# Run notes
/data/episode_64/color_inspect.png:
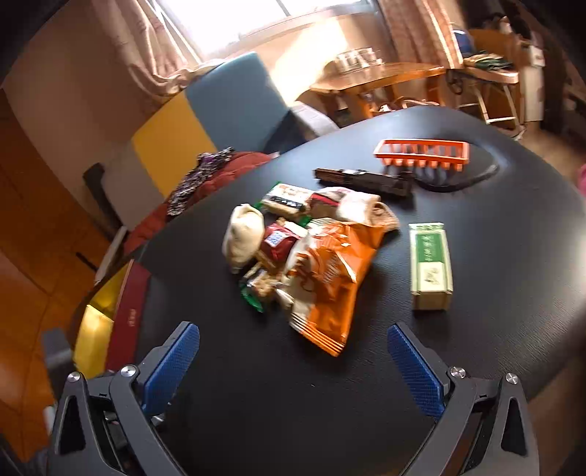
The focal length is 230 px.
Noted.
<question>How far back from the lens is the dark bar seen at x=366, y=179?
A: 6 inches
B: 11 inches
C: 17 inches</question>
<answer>B: 11 inches</answer>
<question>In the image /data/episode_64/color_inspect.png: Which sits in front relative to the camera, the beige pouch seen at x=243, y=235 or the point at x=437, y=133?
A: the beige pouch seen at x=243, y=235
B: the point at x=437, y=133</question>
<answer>A: the beige pouch seen at x=243, y=235</answer>
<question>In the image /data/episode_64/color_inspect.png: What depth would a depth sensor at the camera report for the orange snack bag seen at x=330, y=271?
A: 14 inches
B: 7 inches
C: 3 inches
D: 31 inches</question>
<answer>B: 7 inches</answer>
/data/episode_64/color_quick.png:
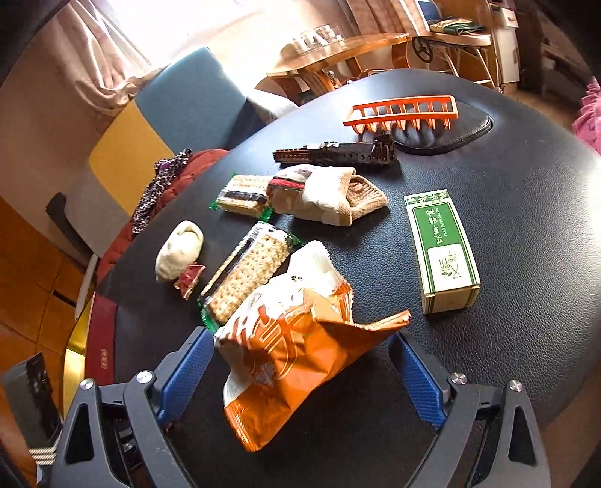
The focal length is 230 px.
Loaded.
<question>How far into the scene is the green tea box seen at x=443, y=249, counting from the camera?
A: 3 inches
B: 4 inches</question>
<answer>B: 4 inches</answer>
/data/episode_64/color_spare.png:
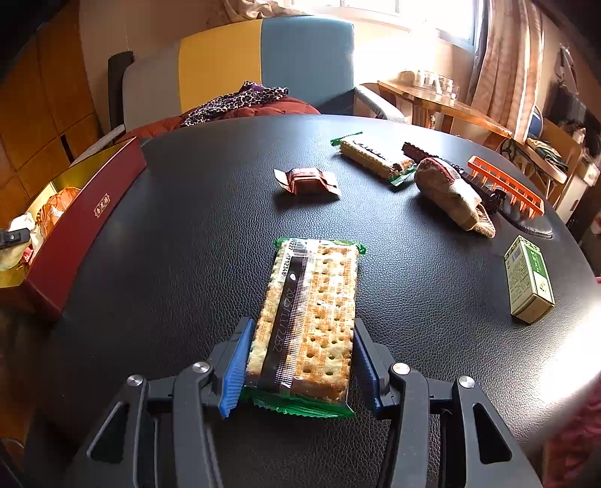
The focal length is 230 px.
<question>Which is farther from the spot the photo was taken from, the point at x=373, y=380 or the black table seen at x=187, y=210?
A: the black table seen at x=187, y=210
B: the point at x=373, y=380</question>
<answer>A: the black table seen at x=187, y=210</answer>
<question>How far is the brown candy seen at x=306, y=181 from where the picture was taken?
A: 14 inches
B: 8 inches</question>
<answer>B: 8 inches</answer>
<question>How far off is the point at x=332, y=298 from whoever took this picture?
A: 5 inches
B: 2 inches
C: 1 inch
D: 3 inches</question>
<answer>A: 5 inches</answer>
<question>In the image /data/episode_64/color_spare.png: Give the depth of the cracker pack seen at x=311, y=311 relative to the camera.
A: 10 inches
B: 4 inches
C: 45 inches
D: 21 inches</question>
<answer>B: 4 inches</answer>
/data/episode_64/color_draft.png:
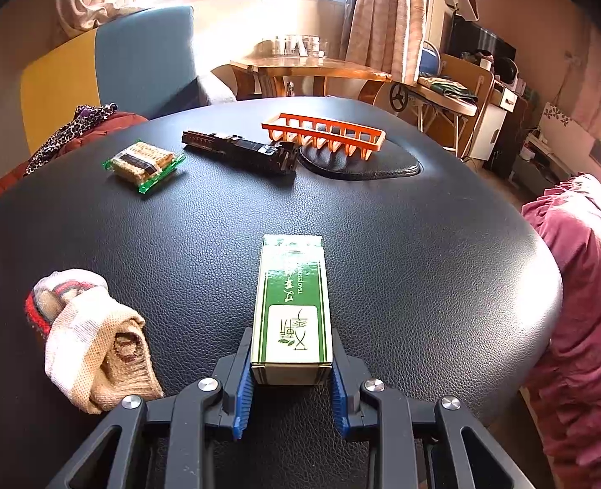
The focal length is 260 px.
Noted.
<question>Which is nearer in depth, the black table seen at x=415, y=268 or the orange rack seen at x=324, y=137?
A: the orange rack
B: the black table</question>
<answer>B: the black table</answer>
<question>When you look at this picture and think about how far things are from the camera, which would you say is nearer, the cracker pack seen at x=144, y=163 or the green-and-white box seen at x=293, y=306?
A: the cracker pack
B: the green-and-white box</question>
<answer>B: the green-and-white box</answer>
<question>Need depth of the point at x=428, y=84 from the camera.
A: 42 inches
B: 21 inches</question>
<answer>A: 42 inches</answer>
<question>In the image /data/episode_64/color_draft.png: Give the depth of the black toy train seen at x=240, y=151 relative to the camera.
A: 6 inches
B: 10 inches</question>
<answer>B: 10 inches</answer>
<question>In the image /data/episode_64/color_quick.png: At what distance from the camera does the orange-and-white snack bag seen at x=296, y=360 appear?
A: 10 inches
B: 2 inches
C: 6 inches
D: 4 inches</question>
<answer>D: 4 inches</answer>
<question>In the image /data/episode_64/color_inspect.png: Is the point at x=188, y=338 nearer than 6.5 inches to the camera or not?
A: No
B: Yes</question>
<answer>B: Yes</answer>
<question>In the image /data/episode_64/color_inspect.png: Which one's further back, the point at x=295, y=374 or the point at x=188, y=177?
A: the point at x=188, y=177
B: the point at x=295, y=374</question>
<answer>A: the point at x=188, y=177</answer>
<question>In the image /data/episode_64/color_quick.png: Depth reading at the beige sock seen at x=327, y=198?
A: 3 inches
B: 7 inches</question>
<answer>B: 7 inches</answer>
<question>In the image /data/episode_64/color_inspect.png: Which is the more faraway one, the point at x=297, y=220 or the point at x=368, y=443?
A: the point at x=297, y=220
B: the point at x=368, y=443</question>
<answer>A: the point at x=297, y=220</answer>
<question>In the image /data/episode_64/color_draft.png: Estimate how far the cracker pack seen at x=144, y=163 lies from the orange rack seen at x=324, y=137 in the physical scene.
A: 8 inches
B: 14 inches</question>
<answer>A: 8 inches</answer>
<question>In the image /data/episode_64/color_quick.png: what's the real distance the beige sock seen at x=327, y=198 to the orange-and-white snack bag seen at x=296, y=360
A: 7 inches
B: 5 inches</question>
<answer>B: 5 inches</answer>
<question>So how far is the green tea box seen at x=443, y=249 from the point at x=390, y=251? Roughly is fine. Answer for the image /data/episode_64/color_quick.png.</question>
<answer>2 inches</answer>
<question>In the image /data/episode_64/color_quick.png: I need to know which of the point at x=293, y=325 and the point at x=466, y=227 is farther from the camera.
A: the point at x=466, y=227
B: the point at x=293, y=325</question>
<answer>A: the point at x=466, y=227</answer>
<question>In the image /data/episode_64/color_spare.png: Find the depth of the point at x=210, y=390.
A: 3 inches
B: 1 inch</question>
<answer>A: 3 inches</answer>
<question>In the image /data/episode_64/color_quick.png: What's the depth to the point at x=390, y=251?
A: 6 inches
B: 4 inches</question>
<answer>A: 6 inches</answer>
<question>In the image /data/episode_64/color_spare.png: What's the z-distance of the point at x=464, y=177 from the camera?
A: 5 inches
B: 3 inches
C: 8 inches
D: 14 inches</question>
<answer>C: 8 inches</answer>
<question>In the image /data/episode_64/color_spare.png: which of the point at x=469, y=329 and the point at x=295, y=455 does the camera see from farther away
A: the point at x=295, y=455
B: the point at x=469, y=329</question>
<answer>B: the point at x=469, y=329</answer>
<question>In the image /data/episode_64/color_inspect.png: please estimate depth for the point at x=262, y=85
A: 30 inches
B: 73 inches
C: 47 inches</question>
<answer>A: 30 inches</answer>
